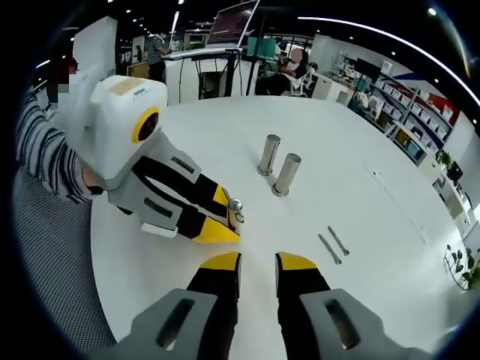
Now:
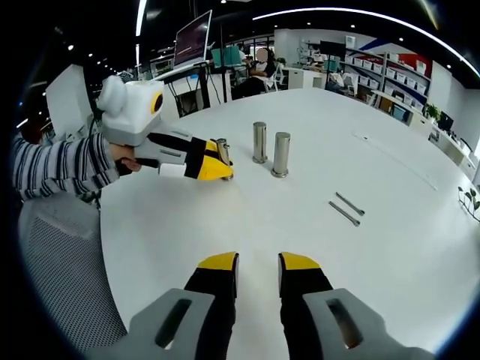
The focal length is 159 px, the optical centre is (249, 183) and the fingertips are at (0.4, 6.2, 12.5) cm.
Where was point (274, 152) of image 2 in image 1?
[281, 170]
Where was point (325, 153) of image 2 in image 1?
[330, 180]
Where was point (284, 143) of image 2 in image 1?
[293, 167]
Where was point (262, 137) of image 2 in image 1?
[273, 152]
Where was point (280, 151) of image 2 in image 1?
[287, 173]
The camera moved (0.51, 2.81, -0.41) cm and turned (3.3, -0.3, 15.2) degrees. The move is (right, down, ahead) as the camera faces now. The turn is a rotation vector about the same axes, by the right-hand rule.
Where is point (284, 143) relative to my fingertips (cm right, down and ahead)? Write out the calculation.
In image 1: (293, 167)
Lens distortion: small
Corrected for the turn = (293, 167) rotated by (-3.3, 0.3, -15.2) degrees = (289, 165)
Shift in y = 165 − 143 = 22 px
Pixels from centre = 165 − 183 = -18 px
Depth = (focal length × move down − pixels from centre × move ahead) / shift = (159 × 2.81 − (-18) × (-0.41)) / 22 = (446.79 − 7.38) / 22 = 439.41 / 22 = 20.0 cm
Right of the camera ≈ 4.5 cm
Down from the camera ≈ -5.2 cm
Offset = (right, down, depth) − fingertips = (4.5, -5.2, 20.0) − (0.4, 6.2, 12.5) = (4.1, -11.4, 7.5) cm
If I closed now, would that point be between the fingertips? no
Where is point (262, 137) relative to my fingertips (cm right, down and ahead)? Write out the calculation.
In image 1: (273, 152)
Lens distortion: small
Corrected for the turn = (273, 152) rotated by (-3.3, 0.3, -15.2) degrees = (266, 156)
Shift in y = 156 − 137 = 19 px
Pixels from centre = 156 − 183 = -27 px
Depth = (focal length × move down − pixels from centre × move ahead) / shift = (159 × 2.81 − (-27) × (-0.41)) / 19 = (446.79 − 11.07) / 19 = 435.72 / 19 = 22.9 cm
Right of the camera ≈ 1.9 cm
Down from the camera ≈ -6.8 cm
Offset = (right, down, depth) − fingertips = (1.9, -6.8, 22.9) − (0.4, 6.2, 12.5) = (1.5, -13.0, 10.4) cm
If I closed now, would that point be between the fingertips? no
